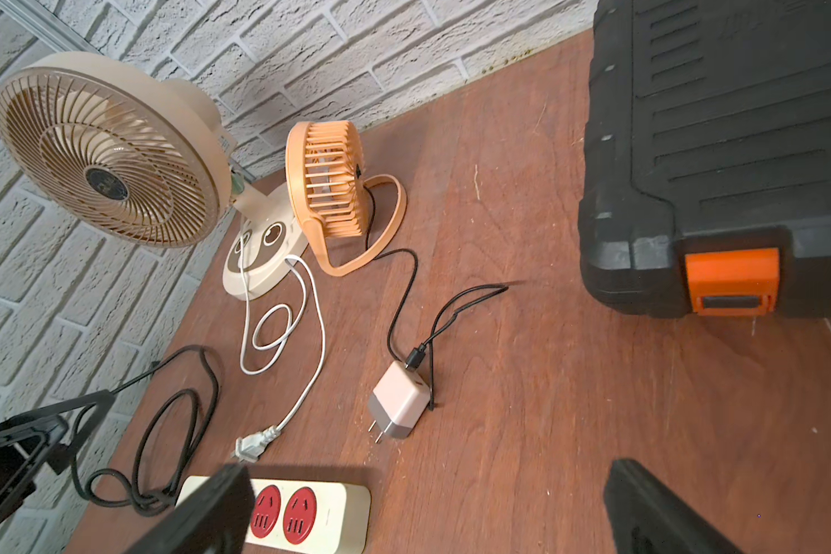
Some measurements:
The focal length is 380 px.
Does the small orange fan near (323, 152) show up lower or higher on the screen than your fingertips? higher
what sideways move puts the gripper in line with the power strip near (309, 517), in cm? 9.8 centimetres to the left
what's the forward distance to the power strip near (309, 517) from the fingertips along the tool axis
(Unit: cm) 12.2 centimetres
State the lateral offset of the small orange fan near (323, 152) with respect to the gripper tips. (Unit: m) 0.114 metres to the left
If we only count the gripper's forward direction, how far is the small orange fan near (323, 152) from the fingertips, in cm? 33.5 centimetres
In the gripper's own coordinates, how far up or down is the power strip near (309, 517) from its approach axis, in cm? 20.8 centimetres down
